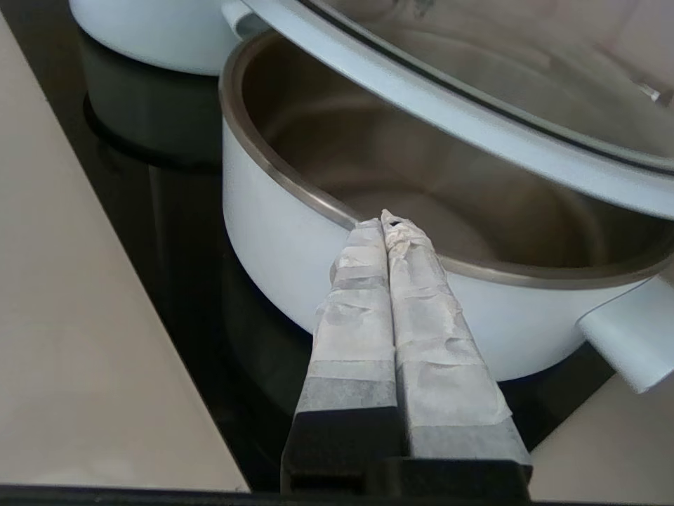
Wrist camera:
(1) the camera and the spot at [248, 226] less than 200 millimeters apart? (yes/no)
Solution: No
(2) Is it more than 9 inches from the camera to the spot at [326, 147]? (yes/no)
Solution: Yes
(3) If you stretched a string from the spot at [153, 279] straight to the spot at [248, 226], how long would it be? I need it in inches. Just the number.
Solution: 2.9
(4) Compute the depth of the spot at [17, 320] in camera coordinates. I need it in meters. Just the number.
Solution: 0.254
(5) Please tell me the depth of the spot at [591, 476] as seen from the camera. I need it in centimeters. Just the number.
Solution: 25.3
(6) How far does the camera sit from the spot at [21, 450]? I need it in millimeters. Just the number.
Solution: 209
